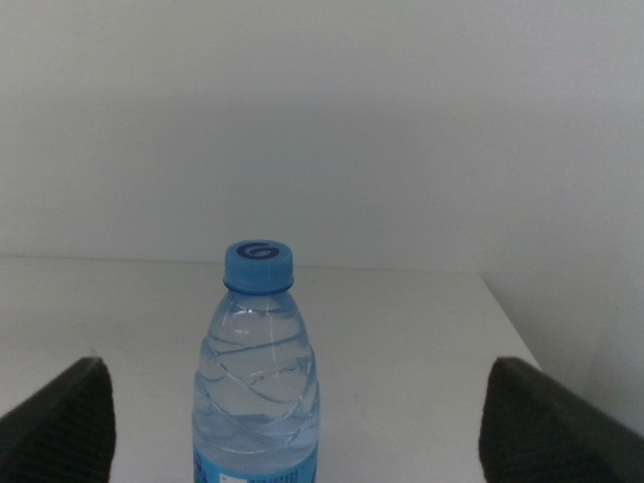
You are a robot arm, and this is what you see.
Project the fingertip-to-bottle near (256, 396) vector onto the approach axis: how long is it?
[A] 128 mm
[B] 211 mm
[A] 128 mm

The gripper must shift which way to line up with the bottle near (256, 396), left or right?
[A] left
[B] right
[A] left

